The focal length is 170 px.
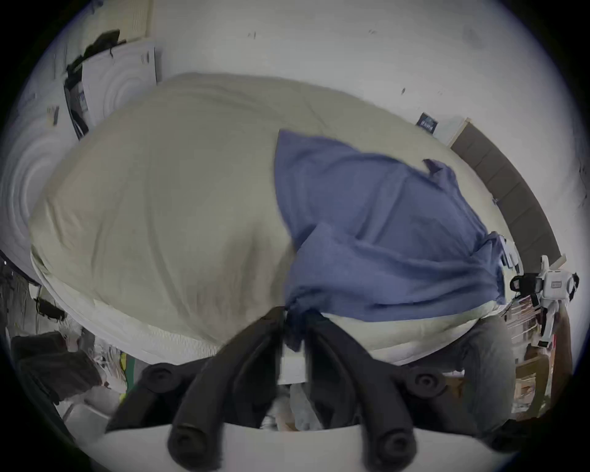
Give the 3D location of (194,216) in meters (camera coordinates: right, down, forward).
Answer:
(-0.122, -0.025, 0.187)

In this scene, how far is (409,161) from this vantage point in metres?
0.41

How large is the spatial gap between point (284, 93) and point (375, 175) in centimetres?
49.1

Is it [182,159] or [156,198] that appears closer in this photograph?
[156,198]

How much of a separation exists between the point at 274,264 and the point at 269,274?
0.01m

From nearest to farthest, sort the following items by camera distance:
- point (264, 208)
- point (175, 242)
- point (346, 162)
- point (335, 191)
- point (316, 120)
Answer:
point (175, 242) < point (264, 208) < point (335, 191) < point (346, 162) < point (316, 120)

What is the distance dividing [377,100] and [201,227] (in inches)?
49.10

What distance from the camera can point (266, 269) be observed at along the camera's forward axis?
0.18m

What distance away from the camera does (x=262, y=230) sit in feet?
0.65

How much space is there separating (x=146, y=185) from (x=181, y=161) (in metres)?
0.07

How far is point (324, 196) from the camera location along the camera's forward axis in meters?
0.24

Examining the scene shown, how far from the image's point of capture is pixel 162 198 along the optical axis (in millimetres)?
187

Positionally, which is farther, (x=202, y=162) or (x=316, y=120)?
(x=316, y=120)

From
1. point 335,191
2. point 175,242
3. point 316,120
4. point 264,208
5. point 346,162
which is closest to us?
point 175,242

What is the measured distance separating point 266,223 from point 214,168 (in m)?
0.12

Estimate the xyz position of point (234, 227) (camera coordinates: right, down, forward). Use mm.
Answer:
(-70, -10, 193)

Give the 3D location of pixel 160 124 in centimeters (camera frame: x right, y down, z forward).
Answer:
(-31.3, -26.0, 26.9)

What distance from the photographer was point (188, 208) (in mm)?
190

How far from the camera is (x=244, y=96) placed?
401mm

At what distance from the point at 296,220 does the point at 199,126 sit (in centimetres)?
29.7

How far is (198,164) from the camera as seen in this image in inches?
8.91

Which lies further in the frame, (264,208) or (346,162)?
(346,162)

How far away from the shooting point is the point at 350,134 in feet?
1.26
